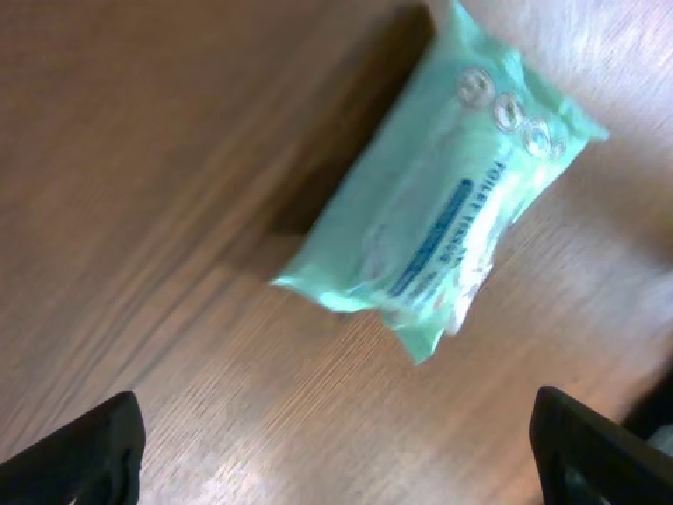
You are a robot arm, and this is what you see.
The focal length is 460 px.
How far away from the viewer does the spot at pixel column 529, row 170 sit, in inches? Number only. 6.3
is the spot at pixel column 519, row 34 closer than 15in to the camera Yes
Depth comparison between the spot at pixel column 309, row 415 and the spot at pixel column 170, row 112: which is farther? spot at pixel column 309, row 415
Depth estimate for the spot at pixel column 464, row 450, please. [inches] Number only. 11.5
If I'm looking through this camera, how far away is the spot at pixel column 435, row 396, in inches? Number only. 10.3
Give me the range from the camera to the spot at pixel column 533, row 328. [inches] Number only. 10.5
